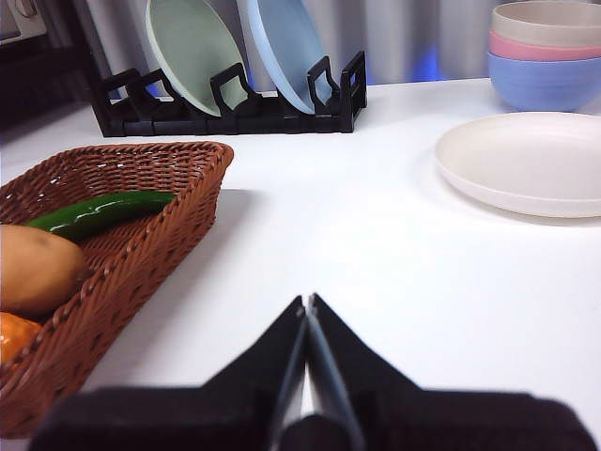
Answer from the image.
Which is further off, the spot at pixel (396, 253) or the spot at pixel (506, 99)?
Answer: the spot at pixel (506, 99)
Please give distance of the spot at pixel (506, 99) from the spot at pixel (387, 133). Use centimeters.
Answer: 14.9cm
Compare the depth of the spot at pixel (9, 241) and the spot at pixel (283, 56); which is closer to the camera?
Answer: the spot at pixel (9, 241)
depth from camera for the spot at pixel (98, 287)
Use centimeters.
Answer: 22.8cm
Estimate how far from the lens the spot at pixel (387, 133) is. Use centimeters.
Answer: 54.7cm
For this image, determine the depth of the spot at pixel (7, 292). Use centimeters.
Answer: 25.4cm
